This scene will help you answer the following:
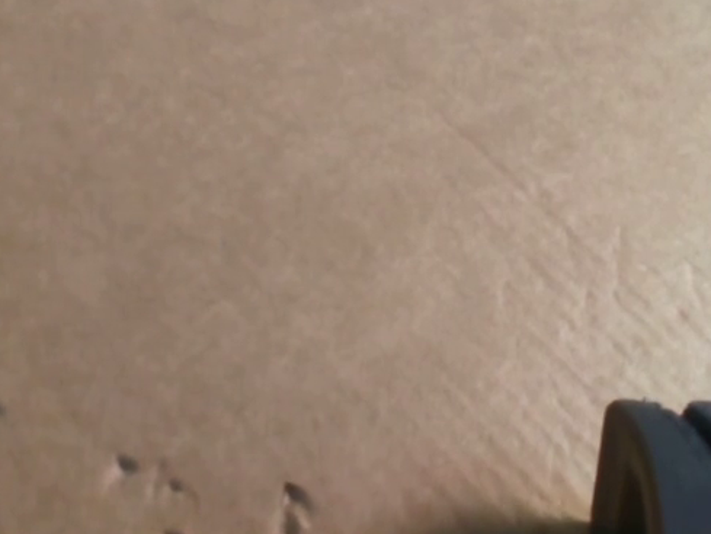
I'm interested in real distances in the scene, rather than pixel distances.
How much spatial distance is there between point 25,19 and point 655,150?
0.114 metres

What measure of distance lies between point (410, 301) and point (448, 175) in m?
0.029

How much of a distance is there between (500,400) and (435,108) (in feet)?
0.190

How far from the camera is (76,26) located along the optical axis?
143mm

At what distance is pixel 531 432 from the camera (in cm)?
12.4

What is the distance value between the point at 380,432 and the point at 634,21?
0.402 feet

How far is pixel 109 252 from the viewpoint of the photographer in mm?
121

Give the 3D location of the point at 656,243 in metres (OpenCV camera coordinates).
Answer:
(0.052, -0.004, 0.155)

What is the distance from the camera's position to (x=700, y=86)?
188mm

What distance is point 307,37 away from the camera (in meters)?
0.159

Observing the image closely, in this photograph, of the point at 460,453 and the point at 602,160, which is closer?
the point at 460,453

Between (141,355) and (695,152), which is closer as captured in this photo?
(141,355)

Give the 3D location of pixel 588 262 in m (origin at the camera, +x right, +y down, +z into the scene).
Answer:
(0.038, -0.001, 0.147)

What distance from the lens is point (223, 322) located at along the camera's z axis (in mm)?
120

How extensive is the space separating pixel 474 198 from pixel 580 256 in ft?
0.065

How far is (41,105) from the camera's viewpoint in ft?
0.434

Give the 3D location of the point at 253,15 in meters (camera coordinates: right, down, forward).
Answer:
(-0.018, -0.045, 0.158)

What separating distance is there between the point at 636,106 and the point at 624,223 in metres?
0.033

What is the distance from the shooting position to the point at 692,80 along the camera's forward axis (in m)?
0.188

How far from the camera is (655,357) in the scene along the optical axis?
139 mm
